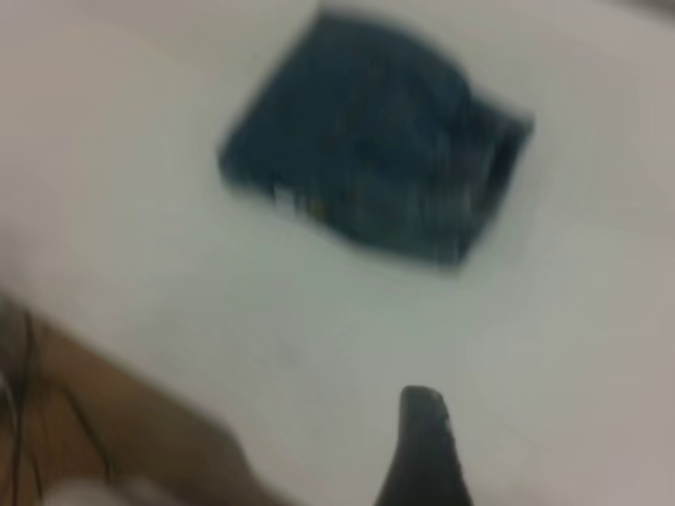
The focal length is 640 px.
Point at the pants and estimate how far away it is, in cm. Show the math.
Pixel: (368, 138)
Endpoints: (266, 83), (501, 195)
Apparent size = √((501 − 266)² + (195 − 83)²) = 260 px
Physical size ≈ 23.0 cm
Depth = focal length × physical size ÷ apparent size = 640 × 23.0 ÷ 260 = 56.6 cm
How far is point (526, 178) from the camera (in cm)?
56.8
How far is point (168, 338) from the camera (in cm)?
55.8
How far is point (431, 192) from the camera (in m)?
0.540
